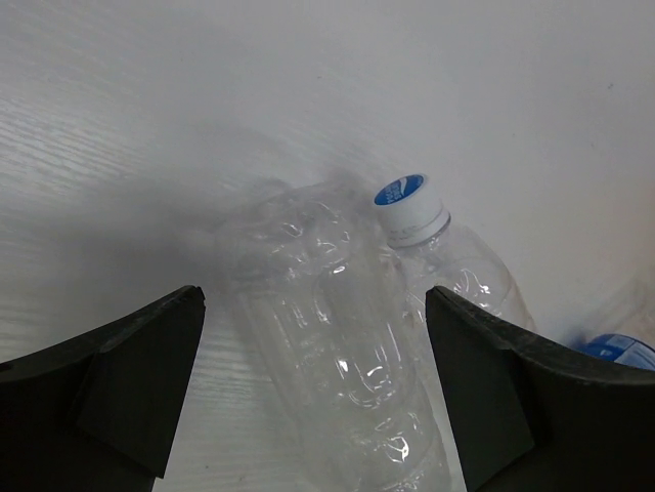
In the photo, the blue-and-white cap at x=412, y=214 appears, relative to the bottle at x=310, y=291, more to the right.
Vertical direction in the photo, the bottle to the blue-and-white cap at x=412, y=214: up.
